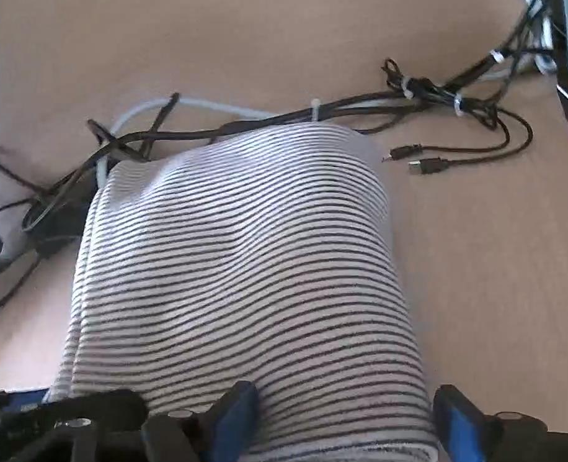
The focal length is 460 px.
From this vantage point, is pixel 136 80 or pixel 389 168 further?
pixel 136 80

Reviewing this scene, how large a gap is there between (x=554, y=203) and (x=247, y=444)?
0.686 feet

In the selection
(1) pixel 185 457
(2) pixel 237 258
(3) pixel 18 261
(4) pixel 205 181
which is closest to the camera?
(1) pixel 185 457

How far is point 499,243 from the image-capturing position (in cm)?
22.1

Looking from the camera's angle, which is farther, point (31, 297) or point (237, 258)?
point (31, 297)

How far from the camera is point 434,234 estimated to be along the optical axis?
9.56 inches

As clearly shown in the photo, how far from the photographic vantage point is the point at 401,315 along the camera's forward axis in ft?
0.48

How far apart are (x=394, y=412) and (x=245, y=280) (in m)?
0.08

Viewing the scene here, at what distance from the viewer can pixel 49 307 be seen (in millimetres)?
341

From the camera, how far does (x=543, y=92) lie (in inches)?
11.98

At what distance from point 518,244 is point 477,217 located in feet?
0.10

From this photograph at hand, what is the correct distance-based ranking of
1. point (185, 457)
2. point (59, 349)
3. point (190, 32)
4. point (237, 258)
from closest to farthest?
point (185, 457) → point (237, 258) → point (59, 349) → point (190, 32)

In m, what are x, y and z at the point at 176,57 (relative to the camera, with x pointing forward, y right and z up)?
(0.367, -0.094, 0.147)

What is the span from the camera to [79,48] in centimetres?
36.2

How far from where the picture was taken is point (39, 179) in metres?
0.45

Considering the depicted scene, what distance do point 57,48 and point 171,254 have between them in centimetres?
29.1

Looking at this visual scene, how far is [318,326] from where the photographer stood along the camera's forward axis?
138 millimetres

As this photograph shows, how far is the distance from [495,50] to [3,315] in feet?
1.54

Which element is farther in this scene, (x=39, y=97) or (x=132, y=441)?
(x=39, y=97)

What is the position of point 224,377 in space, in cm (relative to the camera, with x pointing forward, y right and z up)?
(14.3, -2.0, -4.6)

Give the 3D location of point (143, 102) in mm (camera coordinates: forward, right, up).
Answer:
(391, -127, 116)

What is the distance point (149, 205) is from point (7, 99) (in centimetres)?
30.1

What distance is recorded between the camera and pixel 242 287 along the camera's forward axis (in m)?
0.17
